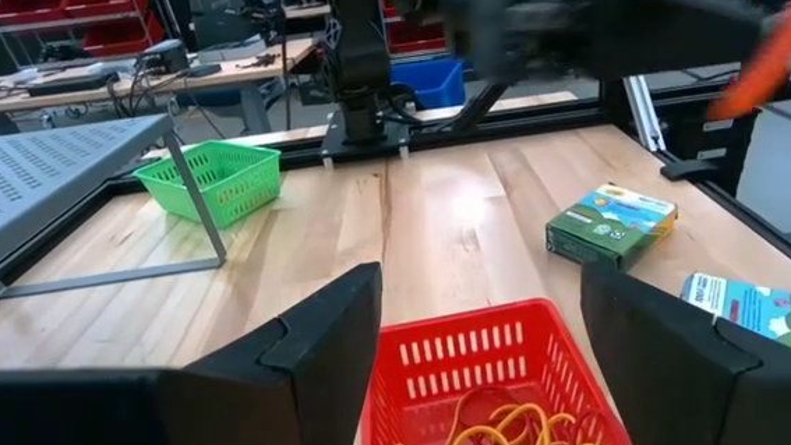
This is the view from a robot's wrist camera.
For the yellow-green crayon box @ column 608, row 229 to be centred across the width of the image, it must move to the left.
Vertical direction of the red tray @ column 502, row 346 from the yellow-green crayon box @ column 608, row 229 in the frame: down
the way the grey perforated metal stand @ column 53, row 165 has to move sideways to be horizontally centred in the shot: right.
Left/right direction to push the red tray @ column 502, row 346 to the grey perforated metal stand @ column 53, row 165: left.
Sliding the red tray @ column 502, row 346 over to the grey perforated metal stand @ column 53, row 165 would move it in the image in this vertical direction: up.
